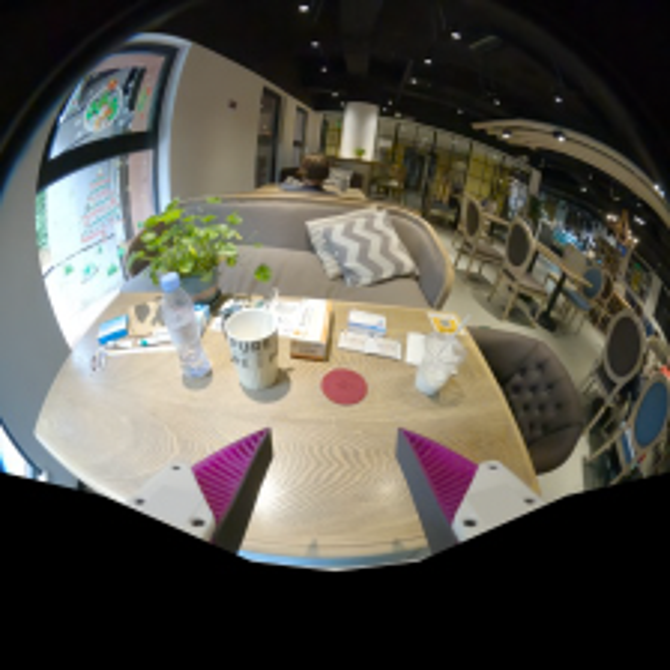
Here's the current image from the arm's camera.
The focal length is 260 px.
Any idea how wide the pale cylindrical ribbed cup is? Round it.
8 cm
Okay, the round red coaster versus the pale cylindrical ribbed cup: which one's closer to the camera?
the pale cylindrical ribbed cup
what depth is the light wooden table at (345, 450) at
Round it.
40 cm
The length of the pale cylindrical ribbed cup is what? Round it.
15 cm
